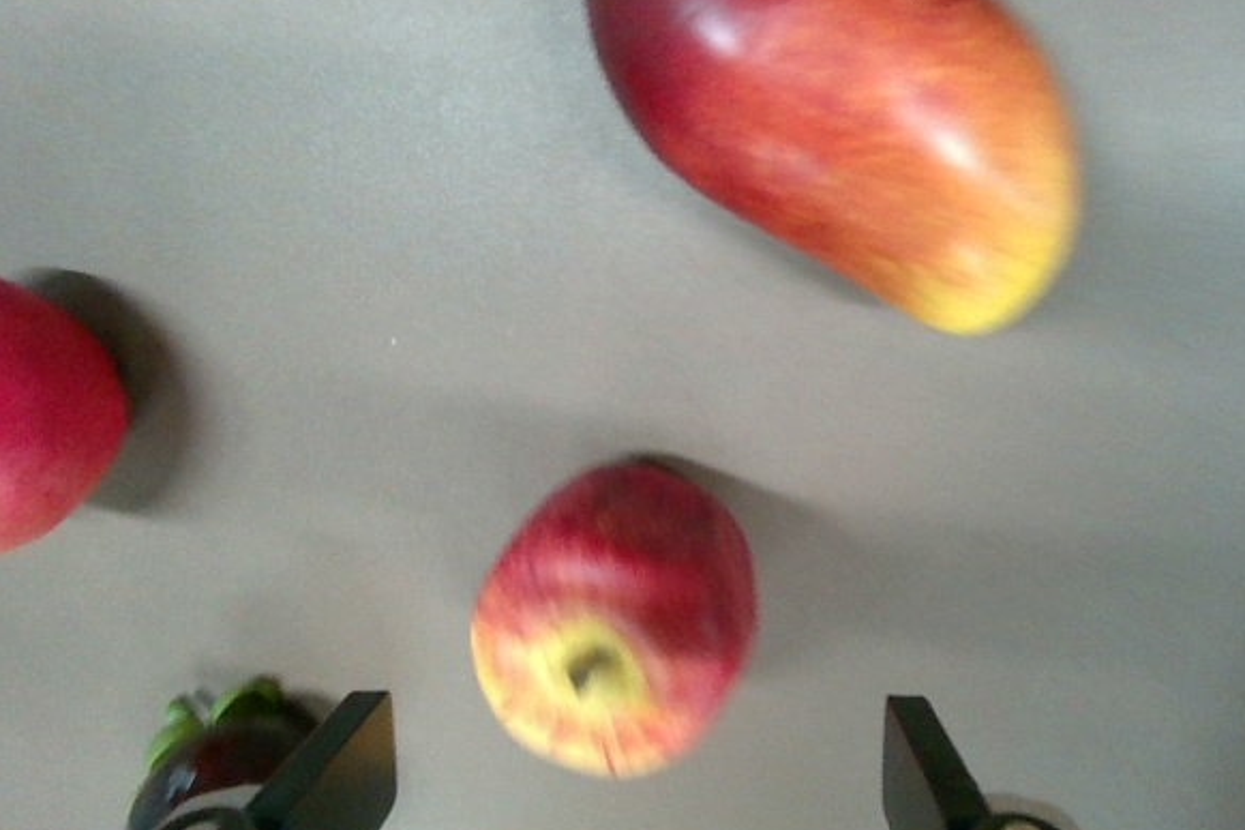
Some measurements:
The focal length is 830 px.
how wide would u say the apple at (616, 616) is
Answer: Looks like 6.2 centimeters.
